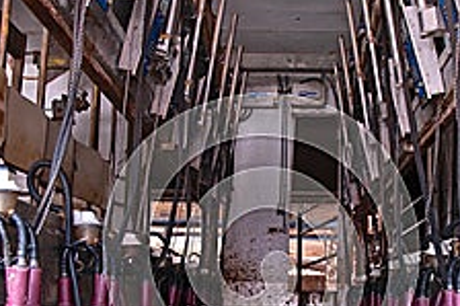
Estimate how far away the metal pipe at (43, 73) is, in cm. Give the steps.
Edge pixels: (46, 29), (39, 107)
Real size ≈ 36.8 cm
Apparent size = √((46 - 39)² + (107 - 29)²) = 78 px
Focal length ≈ 770 px
Depth = focal length · real size / apparent size = 770 · 36.8 / 78 = 363.3 cm
